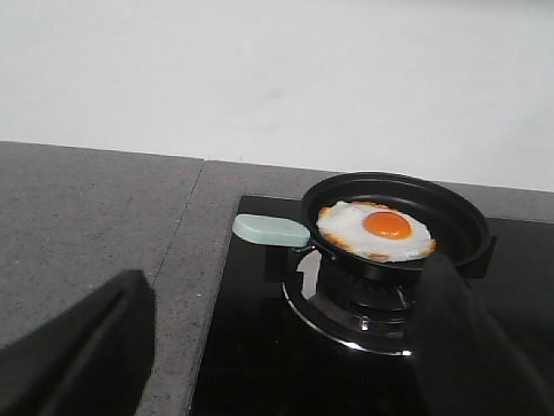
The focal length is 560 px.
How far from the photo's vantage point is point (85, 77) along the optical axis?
0.727 meters

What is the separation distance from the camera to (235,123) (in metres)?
0.752

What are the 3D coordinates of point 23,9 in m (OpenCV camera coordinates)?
(-0.305, -0.239, 0.686)

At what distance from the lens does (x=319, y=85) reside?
0.719 m

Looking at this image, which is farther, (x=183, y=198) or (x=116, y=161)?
(x=116, y=161)

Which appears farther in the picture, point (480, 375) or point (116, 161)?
point (116, 161)

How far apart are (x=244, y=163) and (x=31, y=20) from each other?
0.314 metres

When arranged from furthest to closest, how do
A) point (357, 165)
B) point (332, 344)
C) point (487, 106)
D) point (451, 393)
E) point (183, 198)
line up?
point (357, 165)
point (487, 106)
point (183, 198)
point (332, 344)
point (451, 393)

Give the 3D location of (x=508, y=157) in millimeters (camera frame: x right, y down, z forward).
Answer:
(317, -69, 756)

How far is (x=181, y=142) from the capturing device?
0.770 m

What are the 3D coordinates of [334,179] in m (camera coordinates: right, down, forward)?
(0.057, -0.028, 0.550)

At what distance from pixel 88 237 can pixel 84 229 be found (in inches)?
0.66

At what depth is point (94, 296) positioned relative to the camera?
9.8 cm

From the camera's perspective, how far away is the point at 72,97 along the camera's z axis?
29.23 inches

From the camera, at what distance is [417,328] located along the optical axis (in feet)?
0.389

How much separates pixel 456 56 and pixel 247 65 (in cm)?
26.2

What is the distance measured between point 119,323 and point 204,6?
25.15 inches

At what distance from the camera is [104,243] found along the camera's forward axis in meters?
0.584

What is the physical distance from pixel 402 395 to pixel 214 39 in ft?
1.552

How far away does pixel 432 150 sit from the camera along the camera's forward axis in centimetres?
75.8

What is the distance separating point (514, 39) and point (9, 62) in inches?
24.82

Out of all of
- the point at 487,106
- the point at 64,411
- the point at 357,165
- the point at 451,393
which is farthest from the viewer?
the point at 357,165

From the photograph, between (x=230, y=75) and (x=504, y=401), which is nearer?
(x=504, y=401)
